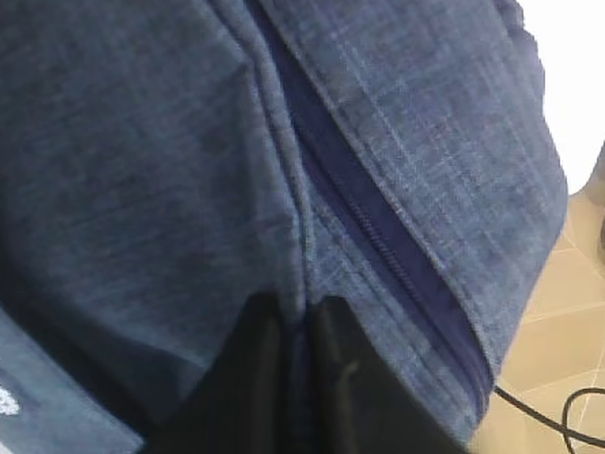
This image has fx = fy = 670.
Where along the depth axis is the surface at (332,328), counting from the camera?
Answer:
10.5 centimetres.
For the log: distance between the surface at (594,287) and the surface at (556,48)?
Answer:
138.9 centimetres.
How far back is the surface at (273,25) relative to the surface at (195,443), as seen by the camera?
Answer:
3.5 centimetres.
Quick one: depth of the surface at (556,48)?
Answer:
47.5 centimetres.
is the surface at (306,309) more distant from the lens than the surface at (570,284)
(yes/no)
Answer:
No.
From the camera, how far is the surface at (594,287)?
Answer:
172.1 centimetres.
